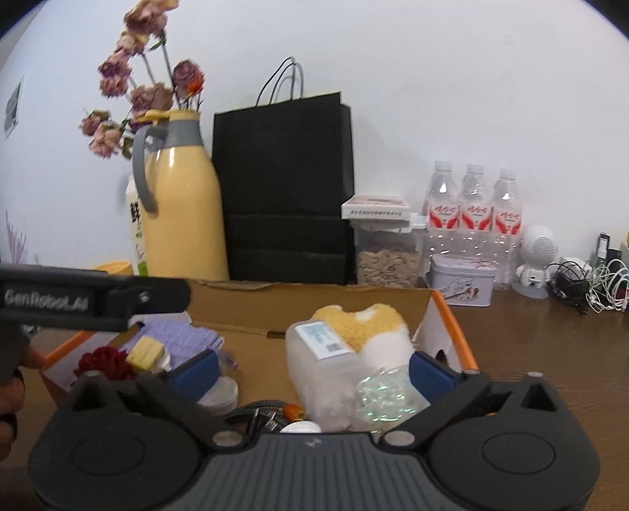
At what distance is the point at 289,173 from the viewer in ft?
1.484

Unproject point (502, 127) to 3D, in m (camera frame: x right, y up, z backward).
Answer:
(0.354, 0.297, -0.411)

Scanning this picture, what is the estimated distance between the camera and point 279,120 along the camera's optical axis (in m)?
0.429

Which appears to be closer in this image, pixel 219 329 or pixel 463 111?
pixel 219 329

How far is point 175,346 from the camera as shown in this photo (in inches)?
9.26

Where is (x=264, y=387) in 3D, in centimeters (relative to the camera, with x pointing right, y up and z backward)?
(-4.8, -9.8, -26.3)

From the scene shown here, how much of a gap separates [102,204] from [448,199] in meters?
0.971

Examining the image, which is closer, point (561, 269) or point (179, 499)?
point (179, 499)

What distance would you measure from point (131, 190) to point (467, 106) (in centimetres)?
66.1

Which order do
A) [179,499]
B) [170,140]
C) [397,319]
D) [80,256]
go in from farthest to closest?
[80,256] → [170,140] → [397,319] → [179,499]

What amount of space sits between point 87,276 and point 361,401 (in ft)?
0.509

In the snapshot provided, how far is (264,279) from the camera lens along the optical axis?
0.519m

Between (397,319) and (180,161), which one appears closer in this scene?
(397,319)

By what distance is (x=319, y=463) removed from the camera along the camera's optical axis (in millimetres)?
49

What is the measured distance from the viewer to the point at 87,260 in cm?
84.7

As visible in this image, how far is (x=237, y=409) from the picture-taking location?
218 mm

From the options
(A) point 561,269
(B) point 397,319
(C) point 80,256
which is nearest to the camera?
(B) point 397,319

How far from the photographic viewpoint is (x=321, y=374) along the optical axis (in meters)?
0.191

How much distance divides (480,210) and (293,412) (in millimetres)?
444

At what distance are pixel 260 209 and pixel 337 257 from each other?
15.8 centimetres

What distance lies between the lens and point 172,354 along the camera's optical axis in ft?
0.739

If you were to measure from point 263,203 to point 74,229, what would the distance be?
899 mm

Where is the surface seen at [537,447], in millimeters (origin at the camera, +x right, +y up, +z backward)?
(48, -36, -42)
